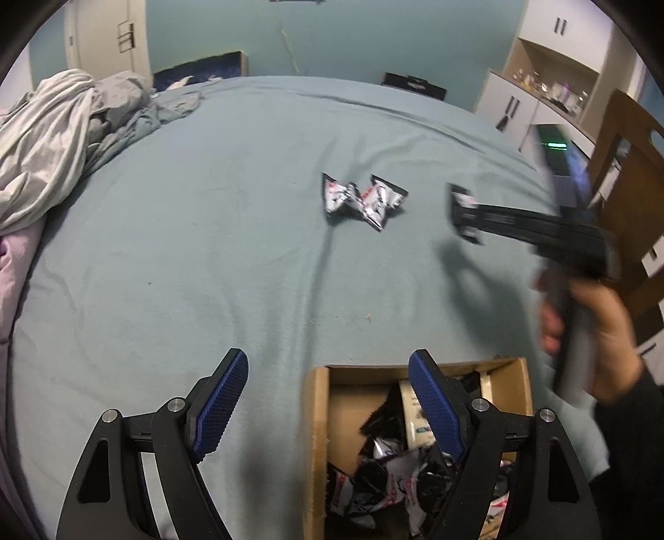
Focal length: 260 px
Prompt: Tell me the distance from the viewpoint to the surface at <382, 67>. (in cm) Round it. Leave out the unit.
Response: 119

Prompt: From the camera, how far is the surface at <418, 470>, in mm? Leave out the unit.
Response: 117

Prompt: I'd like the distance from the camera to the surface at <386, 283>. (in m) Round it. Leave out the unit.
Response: 0.26

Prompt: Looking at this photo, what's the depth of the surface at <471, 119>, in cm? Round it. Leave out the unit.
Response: 66

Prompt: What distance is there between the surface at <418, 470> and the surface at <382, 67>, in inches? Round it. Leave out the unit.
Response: 73

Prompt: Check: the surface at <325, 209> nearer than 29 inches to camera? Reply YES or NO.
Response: YES

